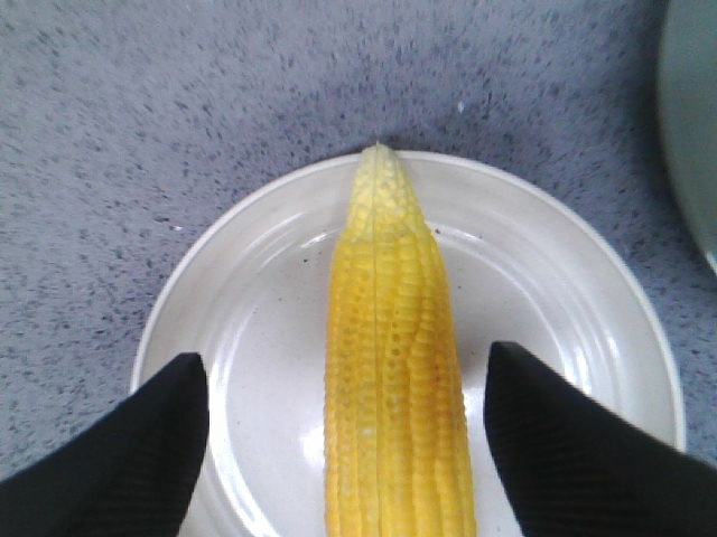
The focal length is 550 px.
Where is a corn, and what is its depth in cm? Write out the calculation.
Position in the image: (399, 480)
Endpoints: (328, 340), (454, 340)
Apparent span = 454 - 328 = 126 px
True span ≈ 4.2 cm
Depth = focal length × true span / apparent span = 550 × 4.2 / 126 = 18.3 cm
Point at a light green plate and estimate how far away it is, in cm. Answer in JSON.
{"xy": [688, 55], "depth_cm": 18.1}
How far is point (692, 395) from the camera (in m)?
0.222
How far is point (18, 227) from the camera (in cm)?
25.0
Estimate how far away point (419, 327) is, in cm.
17.9
